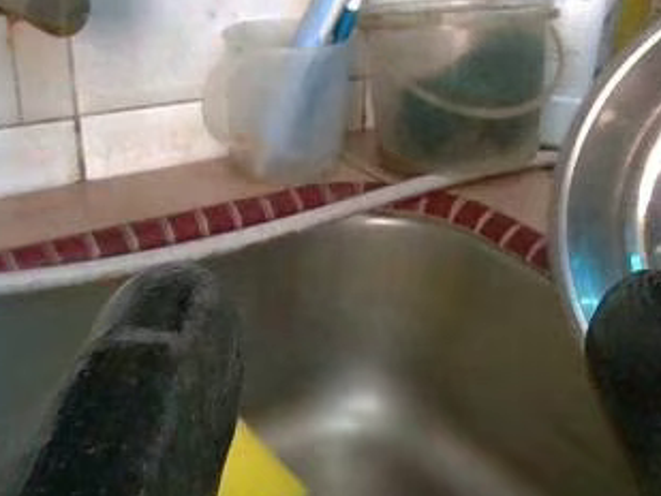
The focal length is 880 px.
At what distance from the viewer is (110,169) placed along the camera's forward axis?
1.572ft

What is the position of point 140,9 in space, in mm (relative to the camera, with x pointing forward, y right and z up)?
(455, -99, 125)

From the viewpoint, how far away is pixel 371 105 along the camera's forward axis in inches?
19.50

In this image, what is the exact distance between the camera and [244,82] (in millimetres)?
456

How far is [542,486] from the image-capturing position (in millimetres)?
446

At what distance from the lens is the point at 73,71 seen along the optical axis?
44.8 cm

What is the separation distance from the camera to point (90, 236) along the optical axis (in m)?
0.415

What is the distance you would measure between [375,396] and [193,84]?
8.21 inches

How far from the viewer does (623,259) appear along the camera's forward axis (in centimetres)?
27.6

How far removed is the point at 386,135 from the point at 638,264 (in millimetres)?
230

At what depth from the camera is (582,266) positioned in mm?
270

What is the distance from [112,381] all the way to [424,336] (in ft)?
1.382

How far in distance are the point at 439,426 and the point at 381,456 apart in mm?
38

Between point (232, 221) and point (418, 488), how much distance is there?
0.602ft

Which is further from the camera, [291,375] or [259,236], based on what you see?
[291,375]

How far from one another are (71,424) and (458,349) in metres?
0.419

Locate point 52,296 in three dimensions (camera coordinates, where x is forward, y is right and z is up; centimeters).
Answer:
(38.9, -12.4, -2.1)

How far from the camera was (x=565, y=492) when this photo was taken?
1.422 ft

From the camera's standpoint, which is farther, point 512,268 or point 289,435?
point 289,435

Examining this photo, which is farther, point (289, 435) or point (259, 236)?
point (289, 435)

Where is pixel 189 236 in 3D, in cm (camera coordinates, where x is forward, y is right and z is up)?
(43.2, -7.0, 0.6)
